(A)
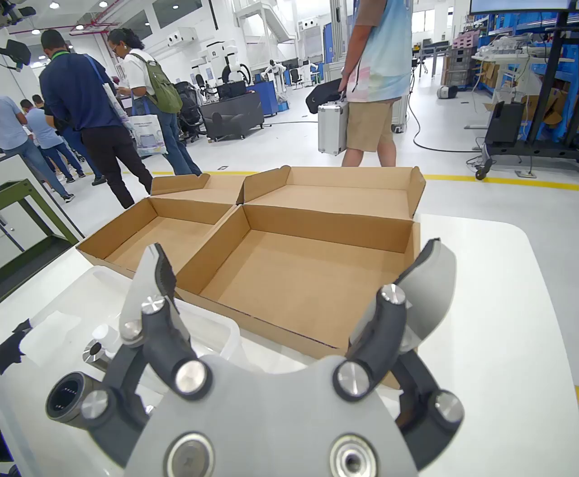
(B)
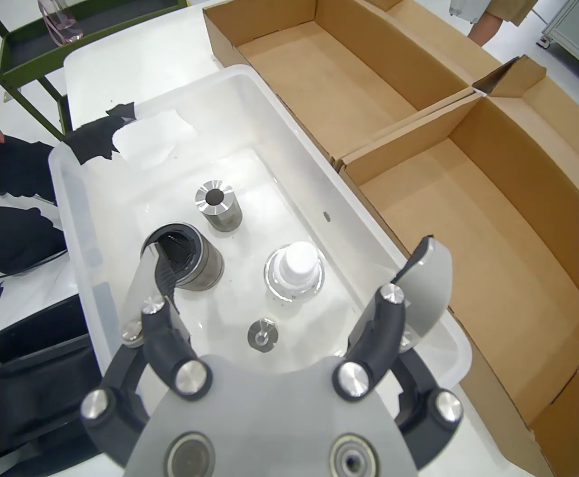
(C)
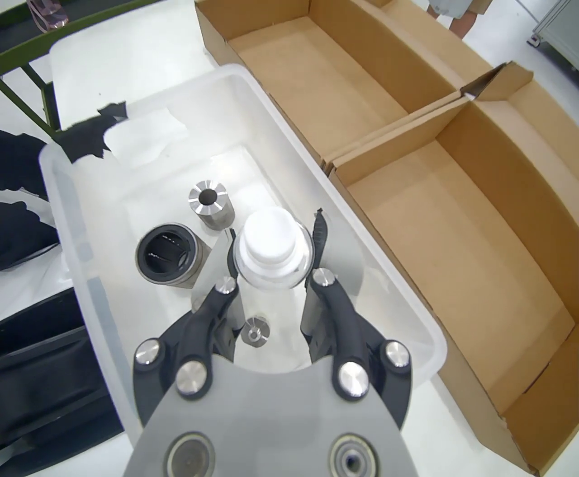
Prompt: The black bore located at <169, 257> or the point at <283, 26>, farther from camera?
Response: The point at <283, 26>.

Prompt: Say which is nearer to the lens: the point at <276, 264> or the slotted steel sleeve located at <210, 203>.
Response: The point at <276, 264>.

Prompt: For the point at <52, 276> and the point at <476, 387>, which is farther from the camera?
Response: The point at <52, 276>.

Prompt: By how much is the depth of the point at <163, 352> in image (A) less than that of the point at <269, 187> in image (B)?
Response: 0.200 m.

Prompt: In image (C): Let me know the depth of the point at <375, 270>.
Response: About 0.157 m.

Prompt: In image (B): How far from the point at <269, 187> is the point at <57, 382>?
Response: About 0.619 m.

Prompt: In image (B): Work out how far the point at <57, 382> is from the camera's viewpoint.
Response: About 0.412 m.

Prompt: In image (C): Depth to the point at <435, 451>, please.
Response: About 0.189 m.

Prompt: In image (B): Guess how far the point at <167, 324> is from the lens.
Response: About 0.076 m.

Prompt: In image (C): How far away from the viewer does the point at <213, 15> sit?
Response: About 0.304 m.

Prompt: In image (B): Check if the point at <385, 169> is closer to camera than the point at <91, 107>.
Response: Yes.

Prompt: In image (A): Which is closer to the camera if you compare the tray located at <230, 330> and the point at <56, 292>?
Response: The tray located at <230, 330>.

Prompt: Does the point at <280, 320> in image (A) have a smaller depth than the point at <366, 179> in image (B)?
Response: No.

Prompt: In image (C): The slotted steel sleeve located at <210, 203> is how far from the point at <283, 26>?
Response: About 0.370 m.

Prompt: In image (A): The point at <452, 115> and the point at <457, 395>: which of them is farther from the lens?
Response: The point at <452, 115>.

